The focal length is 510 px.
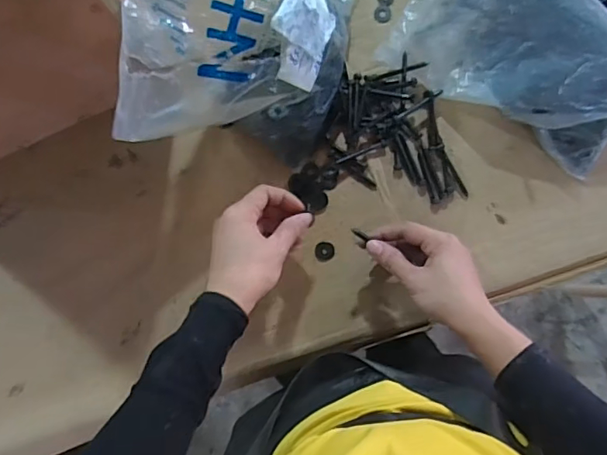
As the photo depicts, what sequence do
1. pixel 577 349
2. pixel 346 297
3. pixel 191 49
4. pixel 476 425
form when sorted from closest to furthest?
1. pixel 476 425
2. pixel 191 49
3. pixel 346 297
4. pixel 577 349

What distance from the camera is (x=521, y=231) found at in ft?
1.770

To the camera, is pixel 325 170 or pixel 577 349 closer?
pixel 325 170

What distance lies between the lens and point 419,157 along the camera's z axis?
560 mm

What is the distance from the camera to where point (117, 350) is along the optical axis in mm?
553

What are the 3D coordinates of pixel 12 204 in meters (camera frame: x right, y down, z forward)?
(-0.327, -0.025, 0.596)

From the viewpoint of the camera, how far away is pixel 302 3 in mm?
470

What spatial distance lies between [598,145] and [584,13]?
0.132 m

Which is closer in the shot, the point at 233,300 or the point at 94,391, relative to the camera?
the point at 233,300

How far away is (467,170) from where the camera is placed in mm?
557

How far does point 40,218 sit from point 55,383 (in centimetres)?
18.1

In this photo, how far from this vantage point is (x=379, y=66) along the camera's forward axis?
1.865ft

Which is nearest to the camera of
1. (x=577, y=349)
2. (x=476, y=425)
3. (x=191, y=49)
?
(x=476, y=425)

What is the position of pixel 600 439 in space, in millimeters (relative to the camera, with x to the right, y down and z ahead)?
(211, 151, 350)

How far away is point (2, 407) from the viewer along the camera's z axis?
0.562 metres

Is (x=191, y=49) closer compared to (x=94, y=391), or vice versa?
(x=191, y=49)

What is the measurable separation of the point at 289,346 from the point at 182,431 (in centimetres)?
17.9

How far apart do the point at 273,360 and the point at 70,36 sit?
356mm

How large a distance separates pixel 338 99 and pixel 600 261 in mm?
331

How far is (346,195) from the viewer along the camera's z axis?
55.9cm

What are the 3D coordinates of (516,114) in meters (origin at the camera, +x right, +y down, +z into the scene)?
(0.223, -0.118, 0.534)

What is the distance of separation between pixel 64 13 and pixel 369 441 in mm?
394

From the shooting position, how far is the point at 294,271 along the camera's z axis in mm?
551
